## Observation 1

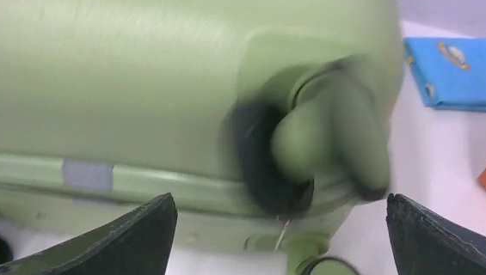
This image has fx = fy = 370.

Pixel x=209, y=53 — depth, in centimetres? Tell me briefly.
Pixel x=209, y=53 appears at a camera distance of 18.5 centimeters.
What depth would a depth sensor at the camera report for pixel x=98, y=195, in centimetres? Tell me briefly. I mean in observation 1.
In camera coordinates, pixel x=98, y=195 has a depth of 24.4 centimeters.
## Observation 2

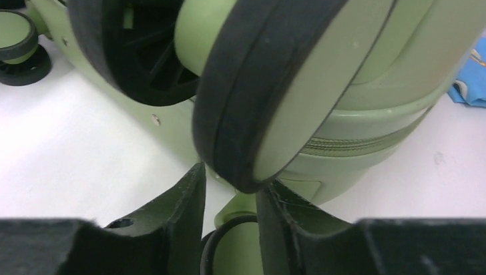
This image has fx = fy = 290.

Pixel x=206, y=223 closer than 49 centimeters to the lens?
Yes.
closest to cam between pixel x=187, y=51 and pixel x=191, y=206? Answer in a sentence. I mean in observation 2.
Between pixel x=187, y=51 and pixel x=191, y=206, the lens is nearest to pixel x=187, y=51.
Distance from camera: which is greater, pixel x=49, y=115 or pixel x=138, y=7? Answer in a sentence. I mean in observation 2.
Of pixel x=49, y=115 and pixel x=138, y=7, the more remote from the camera is pixel x=49, y=115.
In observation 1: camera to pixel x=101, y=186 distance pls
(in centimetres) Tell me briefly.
The depth of pixel x=101, y=186 is 23.6 centimeters.
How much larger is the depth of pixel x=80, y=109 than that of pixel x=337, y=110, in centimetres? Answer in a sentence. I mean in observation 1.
The distance from the camera to pixel x=80, y=109 minus the distance to pixel x=337, y=110 comes out to 5.3 centimeters.
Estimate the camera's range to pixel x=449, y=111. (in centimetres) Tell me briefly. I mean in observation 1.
The depth of pixel x=449, y=111 is 45.1 centimeters.
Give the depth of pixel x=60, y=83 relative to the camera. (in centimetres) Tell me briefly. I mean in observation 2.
Judging by eye, pixel x=60, y=83 is 28.6 centimeters from the camera.
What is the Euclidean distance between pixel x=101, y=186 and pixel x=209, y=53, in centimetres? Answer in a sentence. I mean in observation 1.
The vector from pixel x=101, y=186 to pixel x=209, y=53 has a length of 11.1 centimeters.
